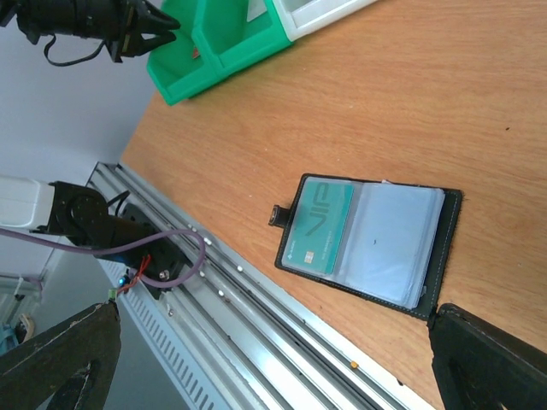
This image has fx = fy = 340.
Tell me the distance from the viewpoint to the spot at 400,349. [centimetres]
The camera is separated from the spot at 400,349 by 25.5 cm.
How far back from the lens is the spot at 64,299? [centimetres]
The spot at 64,299 sits 62.6 cm from the camera.
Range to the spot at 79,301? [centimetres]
The range from the camera to the spot at 79,301 is 58.8 cm.
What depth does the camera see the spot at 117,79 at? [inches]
From the viewpoint of this photo, the spot at 117,79 is 26.7 in away.
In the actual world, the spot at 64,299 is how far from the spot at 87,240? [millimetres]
distance from the spot at 64,299 to the spot at 87,240 is roughly 297 mm
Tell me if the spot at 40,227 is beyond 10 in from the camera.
Yes
